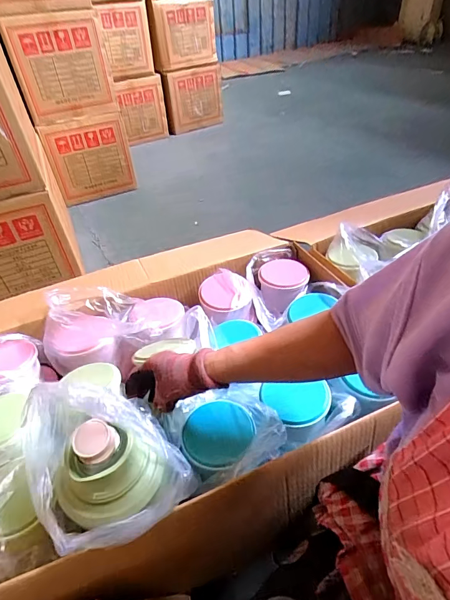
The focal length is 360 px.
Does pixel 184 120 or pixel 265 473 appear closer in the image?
pixel 265 473

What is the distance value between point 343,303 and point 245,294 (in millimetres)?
306

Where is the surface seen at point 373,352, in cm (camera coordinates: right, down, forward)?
(13.9, 4.9, 34.2)

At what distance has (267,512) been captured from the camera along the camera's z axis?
48.9 centimetres

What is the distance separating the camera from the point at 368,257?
70.3 centimetres

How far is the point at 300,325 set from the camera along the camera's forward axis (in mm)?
434

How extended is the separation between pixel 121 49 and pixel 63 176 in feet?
2.949

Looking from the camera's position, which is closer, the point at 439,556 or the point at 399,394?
the point at 439,556

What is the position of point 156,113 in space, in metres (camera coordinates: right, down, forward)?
(-0.479, -1.297, 2.536)

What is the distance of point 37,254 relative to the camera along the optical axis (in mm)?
1196

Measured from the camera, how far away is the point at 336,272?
0.731 metres

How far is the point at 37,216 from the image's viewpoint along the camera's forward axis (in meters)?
1.123

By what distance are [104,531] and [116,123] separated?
6.061 feet

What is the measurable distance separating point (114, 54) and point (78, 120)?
1.751 feet

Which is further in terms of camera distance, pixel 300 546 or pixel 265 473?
pixel 265 473

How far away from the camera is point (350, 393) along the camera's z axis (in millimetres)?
531

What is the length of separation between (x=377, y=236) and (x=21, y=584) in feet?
2.655

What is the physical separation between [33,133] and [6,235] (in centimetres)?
74.8

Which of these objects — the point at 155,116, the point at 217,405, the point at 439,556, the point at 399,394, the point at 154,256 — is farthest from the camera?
the point at 155,116

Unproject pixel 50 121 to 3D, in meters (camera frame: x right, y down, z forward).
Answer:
(-0.768, -0.785, 1.604)

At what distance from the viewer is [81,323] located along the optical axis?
58.6 centimetres

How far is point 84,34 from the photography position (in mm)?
1401

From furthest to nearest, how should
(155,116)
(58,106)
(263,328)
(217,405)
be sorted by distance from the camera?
1. (155,116)
2. (58,106)
3. (263,328)
4. (217,405)
